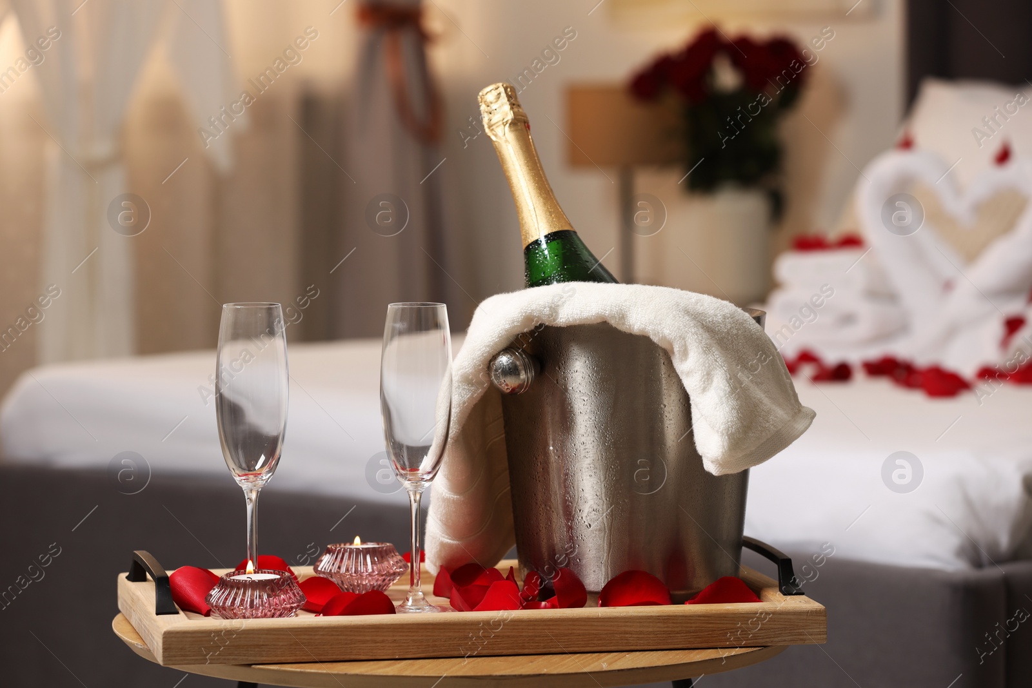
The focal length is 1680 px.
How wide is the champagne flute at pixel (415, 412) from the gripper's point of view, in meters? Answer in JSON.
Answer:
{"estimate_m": 0.048}
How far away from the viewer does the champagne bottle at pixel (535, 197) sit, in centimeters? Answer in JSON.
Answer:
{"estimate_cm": 134.4}
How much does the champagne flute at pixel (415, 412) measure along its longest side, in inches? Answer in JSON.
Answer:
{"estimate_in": 8.6}
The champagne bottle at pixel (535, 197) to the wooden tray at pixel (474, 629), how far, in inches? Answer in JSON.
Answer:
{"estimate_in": 14.8}
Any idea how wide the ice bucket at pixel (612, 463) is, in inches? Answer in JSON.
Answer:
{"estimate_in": 8.8}
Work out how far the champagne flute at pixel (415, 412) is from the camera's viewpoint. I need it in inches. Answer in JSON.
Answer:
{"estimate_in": 46.8}
